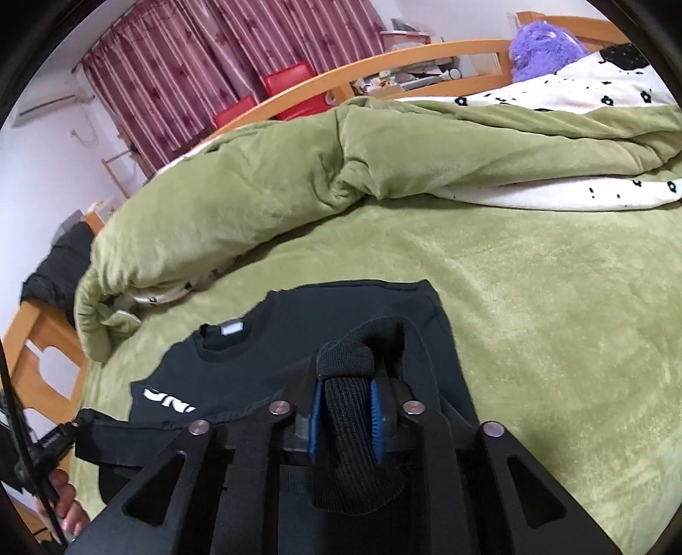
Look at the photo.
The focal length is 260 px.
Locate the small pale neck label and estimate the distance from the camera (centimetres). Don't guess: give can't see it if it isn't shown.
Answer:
(232, 328), 35.9 centimeters
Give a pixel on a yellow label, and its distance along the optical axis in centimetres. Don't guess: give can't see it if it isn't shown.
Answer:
can't see it
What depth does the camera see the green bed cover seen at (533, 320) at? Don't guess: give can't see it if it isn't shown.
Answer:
About 20.1 centimeters.
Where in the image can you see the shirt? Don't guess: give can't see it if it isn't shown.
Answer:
(299, 342)
